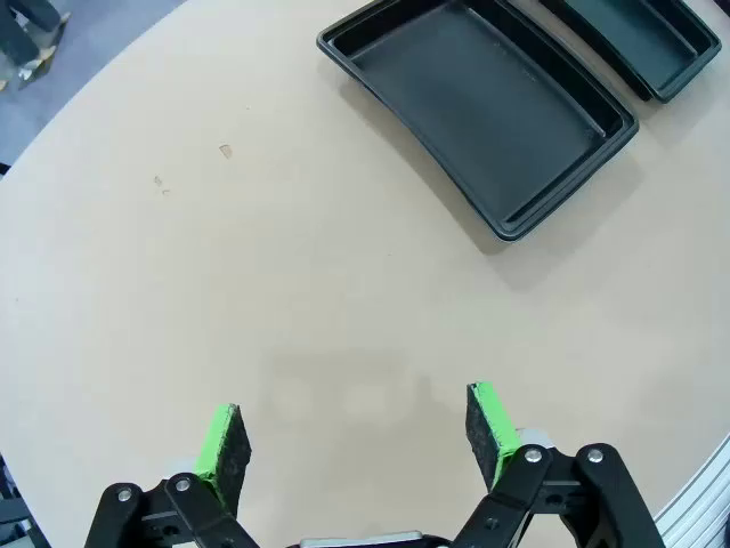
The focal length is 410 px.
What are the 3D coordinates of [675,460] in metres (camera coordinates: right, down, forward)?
(0.226, 0.131, 0.216)

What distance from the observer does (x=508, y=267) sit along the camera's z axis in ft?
0.818

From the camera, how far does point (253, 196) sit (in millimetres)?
271

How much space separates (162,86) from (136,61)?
5.7 cm

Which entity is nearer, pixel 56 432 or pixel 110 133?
pixel 56 432

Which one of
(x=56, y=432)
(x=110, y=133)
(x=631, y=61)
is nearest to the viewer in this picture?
(x=631, y=61)

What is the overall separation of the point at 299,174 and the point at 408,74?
10.8 centimetres

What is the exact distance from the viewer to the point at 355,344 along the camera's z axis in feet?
0.822

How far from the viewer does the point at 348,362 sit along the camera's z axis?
249 millimetres

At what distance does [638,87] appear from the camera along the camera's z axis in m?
0.241

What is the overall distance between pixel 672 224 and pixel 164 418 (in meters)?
0.391

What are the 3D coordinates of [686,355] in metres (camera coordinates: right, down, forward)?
(0.230, 0.054, 0.227)

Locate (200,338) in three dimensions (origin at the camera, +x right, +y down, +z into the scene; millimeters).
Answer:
(-110, 40, 260)

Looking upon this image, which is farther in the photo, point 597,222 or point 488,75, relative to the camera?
point 488,75

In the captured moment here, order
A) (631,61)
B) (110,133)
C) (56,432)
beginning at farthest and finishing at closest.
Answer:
(110,133) > (56,432) > (631,61)

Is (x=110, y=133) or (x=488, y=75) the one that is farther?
(x=110, y=133)

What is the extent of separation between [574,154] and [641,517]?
9.86 inches

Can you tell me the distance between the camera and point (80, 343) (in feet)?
0.878

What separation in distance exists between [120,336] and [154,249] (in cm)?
6.9

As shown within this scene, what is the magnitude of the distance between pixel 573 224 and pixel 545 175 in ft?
0.124

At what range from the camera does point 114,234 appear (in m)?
0.278

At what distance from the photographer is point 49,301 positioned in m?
0.276

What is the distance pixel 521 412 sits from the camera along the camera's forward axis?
9.26 inches
